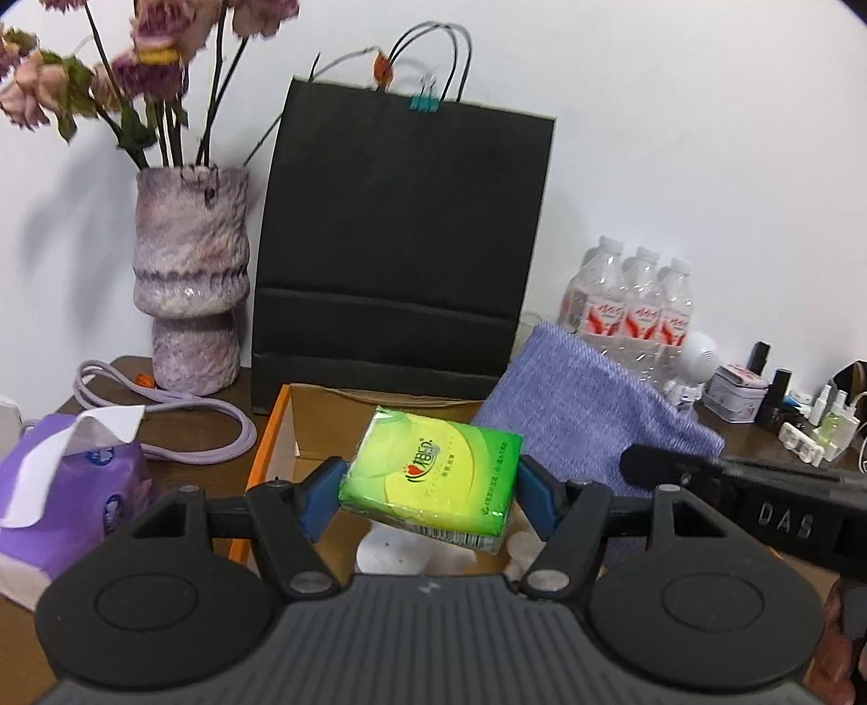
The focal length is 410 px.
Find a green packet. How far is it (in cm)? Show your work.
Position in the image: (434, 478)
Opposite edges: (355, 457), (512, 496)
Span in pixels = sqrt((512 - 355)**2 + (496 - 457)**2) = 162 px
True span ~ 5.8 cm
Distance from the camera = focal length * true span / span in pixels = 410 * 5.8 / 162 = 14.7 cm
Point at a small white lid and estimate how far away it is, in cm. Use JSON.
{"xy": [606, 243], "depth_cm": 45.1}
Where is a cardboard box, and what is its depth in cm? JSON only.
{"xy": [314, 424], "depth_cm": 32.1}
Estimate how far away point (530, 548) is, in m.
0.240
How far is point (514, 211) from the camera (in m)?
0.346
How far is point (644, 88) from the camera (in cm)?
39.9
